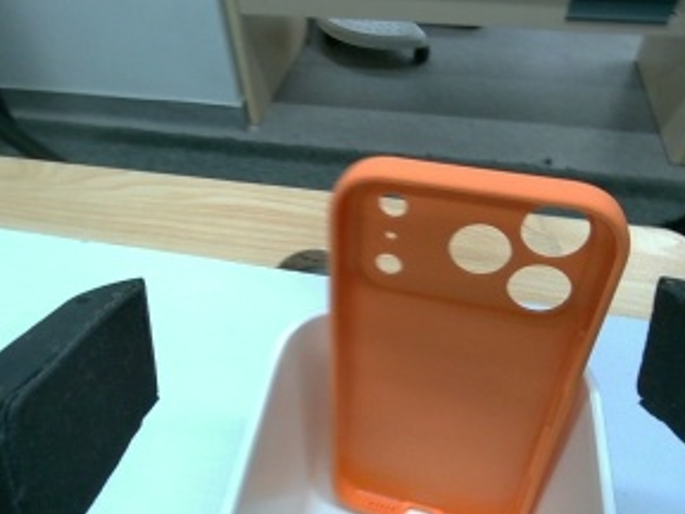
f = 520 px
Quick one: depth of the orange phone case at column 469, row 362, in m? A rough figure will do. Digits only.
0.16
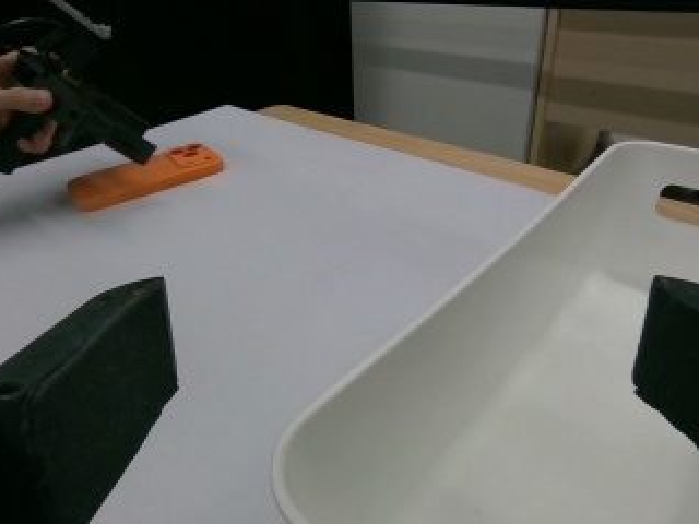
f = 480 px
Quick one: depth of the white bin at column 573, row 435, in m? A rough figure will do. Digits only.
0.22
